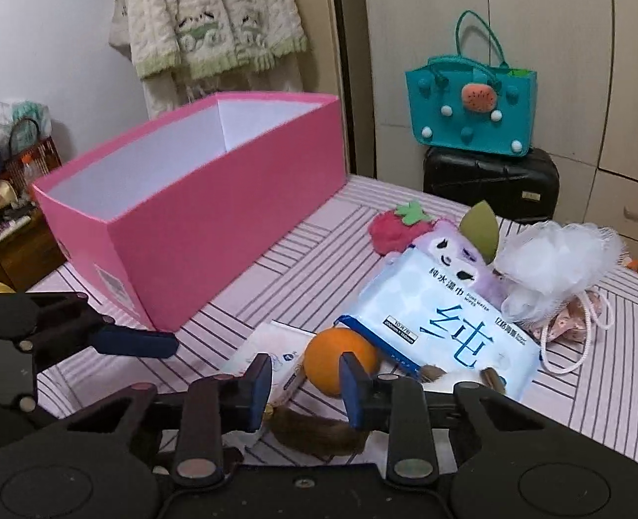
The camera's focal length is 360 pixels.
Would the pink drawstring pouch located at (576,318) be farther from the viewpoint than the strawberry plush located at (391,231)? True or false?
false
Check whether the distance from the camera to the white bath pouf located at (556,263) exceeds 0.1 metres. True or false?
true
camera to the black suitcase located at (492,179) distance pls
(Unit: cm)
around 78.9 centimetres
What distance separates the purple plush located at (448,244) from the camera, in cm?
around 27.0 centimetres
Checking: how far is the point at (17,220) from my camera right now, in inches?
around 33.2 inches
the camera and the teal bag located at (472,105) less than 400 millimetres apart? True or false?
false
